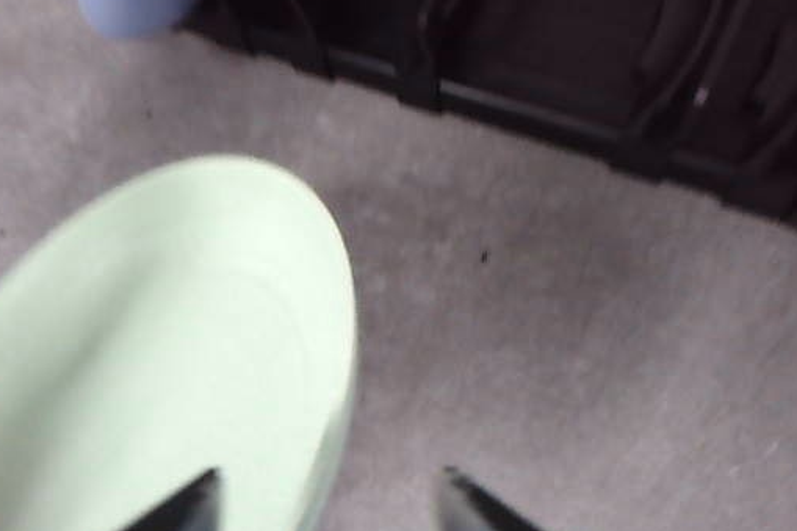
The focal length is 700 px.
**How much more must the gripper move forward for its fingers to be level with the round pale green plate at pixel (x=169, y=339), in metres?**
Approximately 0.145 m.

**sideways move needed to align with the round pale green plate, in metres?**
Should be 0.067 m to the left.

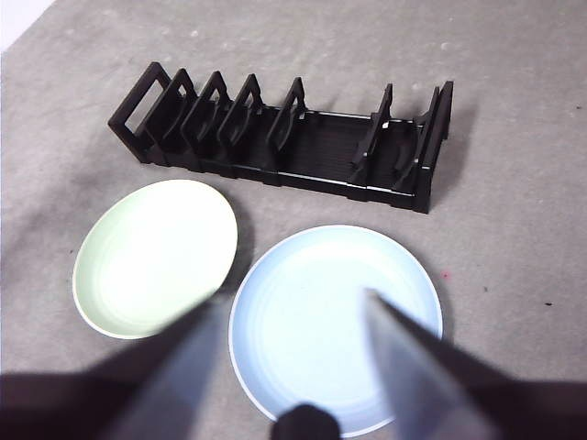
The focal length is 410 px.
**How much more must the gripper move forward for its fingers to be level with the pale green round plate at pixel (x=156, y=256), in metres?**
Approximately 0.333 m.

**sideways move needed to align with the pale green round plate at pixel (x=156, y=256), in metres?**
Should be 0.173 m to the left.

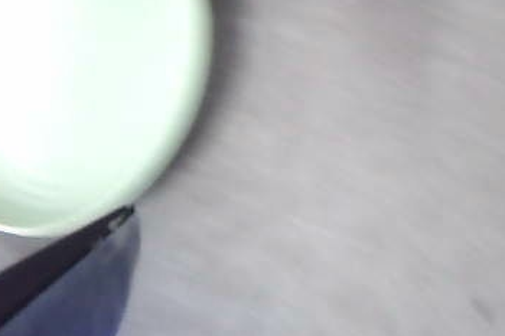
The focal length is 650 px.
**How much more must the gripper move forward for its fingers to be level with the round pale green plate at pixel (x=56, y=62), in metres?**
Approximately 0.252 m.

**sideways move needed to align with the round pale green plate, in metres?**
Should be 0.166 m to the left.

